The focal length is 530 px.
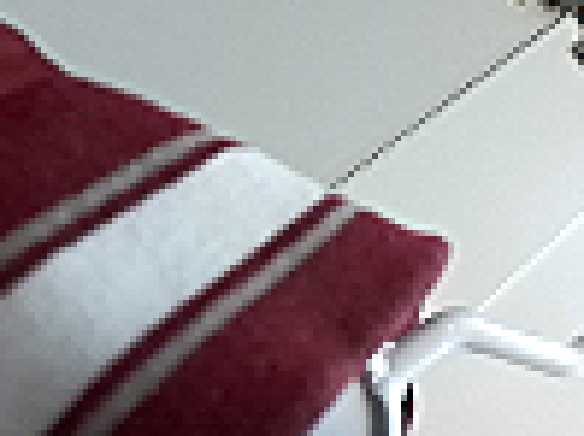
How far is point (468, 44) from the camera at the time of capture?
37.3 centimetres

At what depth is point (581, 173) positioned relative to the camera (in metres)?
0.359

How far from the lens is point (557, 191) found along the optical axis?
1.169ft

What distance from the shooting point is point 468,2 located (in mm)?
379

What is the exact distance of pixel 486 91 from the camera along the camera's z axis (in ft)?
1.194

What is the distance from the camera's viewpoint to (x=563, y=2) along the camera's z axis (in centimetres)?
38.5

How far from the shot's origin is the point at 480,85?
36.5cm
